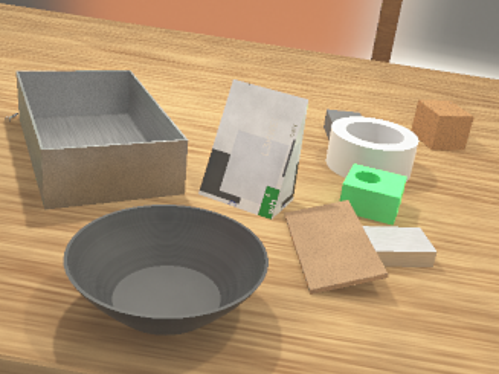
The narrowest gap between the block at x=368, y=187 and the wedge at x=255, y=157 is 51 mm.
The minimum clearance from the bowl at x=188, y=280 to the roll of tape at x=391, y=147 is 246 mm.
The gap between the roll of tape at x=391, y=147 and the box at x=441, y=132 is 79 mm.
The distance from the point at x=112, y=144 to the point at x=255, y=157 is 147 mm.
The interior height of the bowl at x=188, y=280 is 42 mm.
